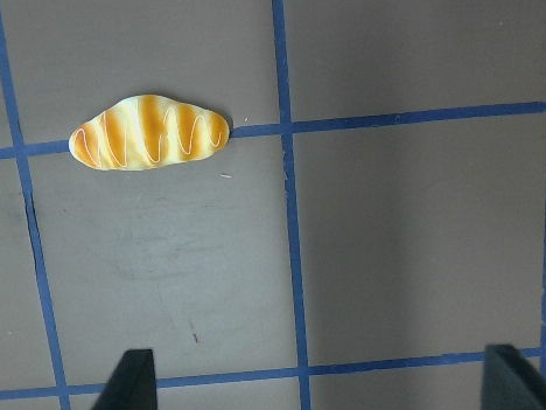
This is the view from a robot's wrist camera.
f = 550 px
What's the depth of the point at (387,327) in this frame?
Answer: 52.2 cm
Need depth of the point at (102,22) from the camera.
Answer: 46.9 cm
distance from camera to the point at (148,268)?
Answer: 51.1 cm
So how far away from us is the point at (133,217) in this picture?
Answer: 50.1 cm
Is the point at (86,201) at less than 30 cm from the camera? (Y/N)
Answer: N
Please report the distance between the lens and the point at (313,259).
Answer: 50.9 cm
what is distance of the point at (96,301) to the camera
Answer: 51.7 cm
